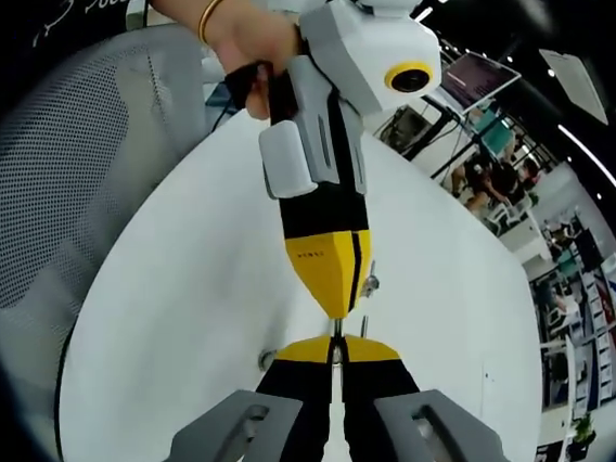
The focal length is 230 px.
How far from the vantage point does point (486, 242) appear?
0.54 metres

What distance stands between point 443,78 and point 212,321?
0.93 meters

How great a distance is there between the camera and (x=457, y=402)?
219 millimetres

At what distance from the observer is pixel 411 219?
390 mm

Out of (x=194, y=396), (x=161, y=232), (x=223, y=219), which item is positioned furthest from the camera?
(x=223, y=219)

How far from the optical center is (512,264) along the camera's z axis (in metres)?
0.60

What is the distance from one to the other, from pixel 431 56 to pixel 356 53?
0.04 m

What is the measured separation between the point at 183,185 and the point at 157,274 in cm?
10.7

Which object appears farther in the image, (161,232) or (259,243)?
(259,243)

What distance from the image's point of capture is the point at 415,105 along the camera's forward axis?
157.1 cm

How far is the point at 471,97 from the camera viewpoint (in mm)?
439

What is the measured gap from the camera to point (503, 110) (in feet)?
3.51

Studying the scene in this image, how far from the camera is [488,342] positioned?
31.8cm

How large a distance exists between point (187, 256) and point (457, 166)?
2.38 metres

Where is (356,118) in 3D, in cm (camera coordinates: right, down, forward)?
(3.2, -7.8, 14.2)

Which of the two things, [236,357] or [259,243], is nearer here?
[236,357]

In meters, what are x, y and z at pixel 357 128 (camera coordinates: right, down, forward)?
(0.032, -0.070, 0.142)

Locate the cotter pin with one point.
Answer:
(335, 333)
